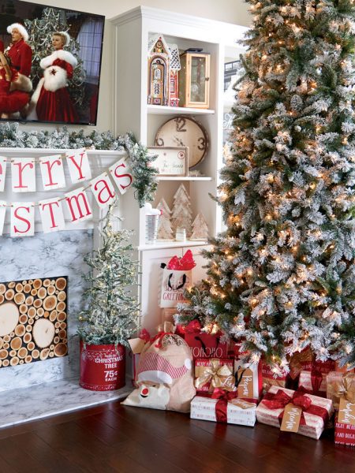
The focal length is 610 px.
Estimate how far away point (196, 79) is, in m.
4.105
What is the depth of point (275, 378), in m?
3.447
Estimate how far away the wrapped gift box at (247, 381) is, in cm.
339.8
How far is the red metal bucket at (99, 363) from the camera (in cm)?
373.4
